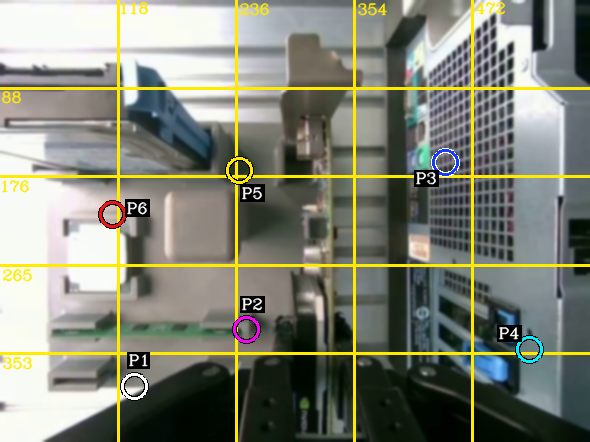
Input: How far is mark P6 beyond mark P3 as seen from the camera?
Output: ~58 millimeters
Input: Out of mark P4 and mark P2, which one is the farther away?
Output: Mark P2
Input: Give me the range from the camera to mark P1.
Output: ~284 millimeters
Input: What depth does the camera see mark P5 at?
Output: ~283 millimeters
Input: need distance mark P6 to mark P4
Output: ~270 millimeters
